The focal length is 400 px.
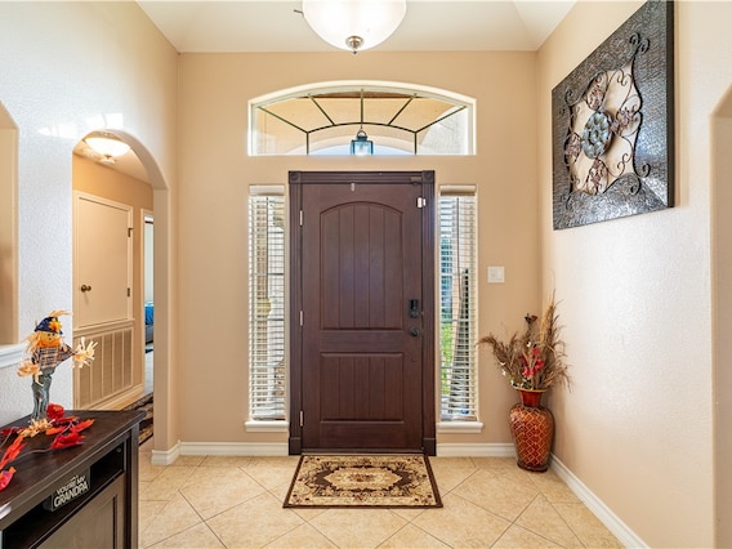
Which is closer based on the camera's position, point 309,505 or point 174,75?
point 309,505

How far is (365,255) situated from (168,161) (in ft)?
5.21

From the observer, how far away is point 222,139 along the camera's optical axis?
3.03m

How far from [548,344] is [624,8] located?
201 centimetres

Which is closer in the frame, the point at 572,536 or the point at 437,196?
the point at 572,536

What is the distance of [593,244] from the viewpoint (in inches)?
92.9

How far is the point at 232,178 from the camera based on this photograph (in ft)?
9.93

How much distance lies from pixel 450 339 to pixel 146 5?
3095 mm

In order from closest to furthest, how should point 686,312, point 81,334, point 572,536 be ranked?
point 686,312, point 572,536, point 81,334

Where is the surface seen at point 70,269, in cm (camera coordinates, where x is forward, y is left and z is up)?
(191, 143, 2)

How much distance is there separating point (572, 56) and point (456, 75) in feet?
2.67

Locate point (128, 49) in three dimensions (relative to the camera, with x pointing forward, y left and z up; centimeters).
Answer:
(242, 146, 138)

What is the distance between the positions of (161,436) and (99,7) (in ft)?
8.94

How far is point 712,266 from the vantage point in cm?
157

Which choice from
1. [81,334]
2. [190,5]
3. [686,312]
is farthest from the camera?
[81,334]

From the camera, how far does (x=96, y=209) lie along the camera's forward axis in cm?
386

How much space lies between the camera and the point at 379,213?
3.03 metres

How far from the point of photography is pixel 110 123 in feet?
7.27

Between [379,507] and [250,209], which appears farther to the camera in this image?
[250,209]

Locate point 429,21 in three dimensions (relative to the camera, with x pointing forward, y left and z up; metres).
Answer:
(2.87, -0.46, 1.82)

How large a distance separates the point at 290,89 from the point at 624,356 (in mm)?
2852

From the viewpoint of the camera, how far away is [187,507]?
92.6 inches

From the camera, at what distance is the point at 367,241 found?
3.03 meters
